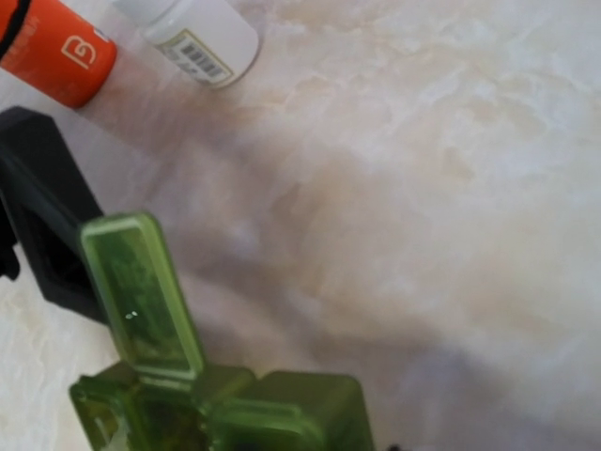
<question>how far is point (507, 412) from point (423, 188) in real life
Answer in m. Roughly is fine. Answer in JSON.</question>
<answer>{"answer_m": 0.06}</answer>
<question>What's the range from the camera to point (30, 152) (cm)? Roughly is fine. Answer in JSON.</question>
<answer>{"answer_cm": 12}</answer>
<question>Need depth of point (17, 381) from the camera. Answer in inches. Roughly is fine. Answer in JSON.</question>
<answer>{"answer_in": 8}</answer>
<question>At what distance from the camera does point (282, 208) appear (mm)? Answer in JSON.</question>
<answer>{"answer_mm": 158}</answer>
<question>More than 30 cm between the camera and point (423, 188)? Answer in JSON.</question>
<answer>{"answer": false}</answer>
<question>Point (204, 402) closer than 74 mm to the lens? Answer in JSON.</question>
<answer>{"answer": false}</answer>
